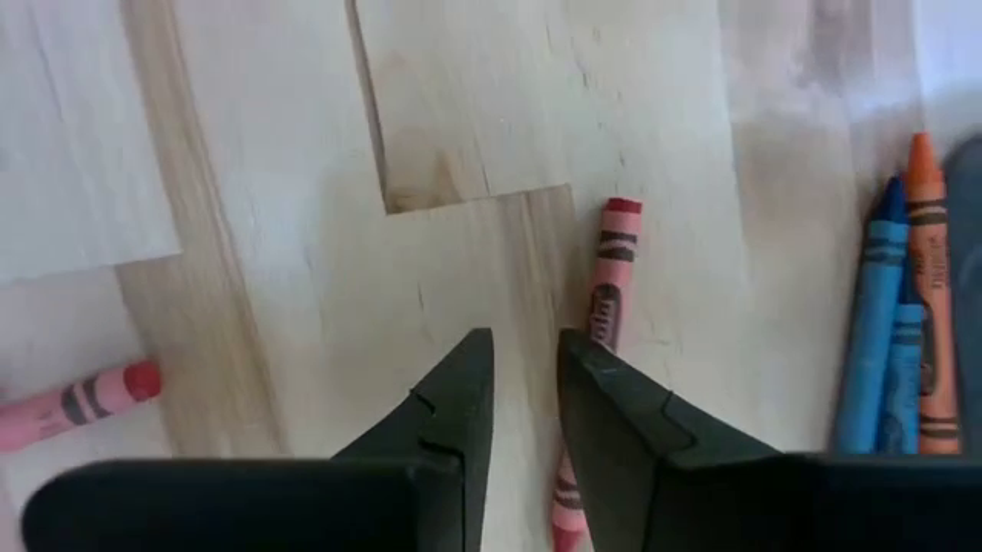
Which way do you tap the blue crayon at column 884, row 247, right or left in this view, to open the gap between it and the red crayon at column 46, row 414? right
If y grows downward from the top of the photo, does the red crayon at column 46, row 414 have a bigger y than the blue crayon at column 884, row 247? yes
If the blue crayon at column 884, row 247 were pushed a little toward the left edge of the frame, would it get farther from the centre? no
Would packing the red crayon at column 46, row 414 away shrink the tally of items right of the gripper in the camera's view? no
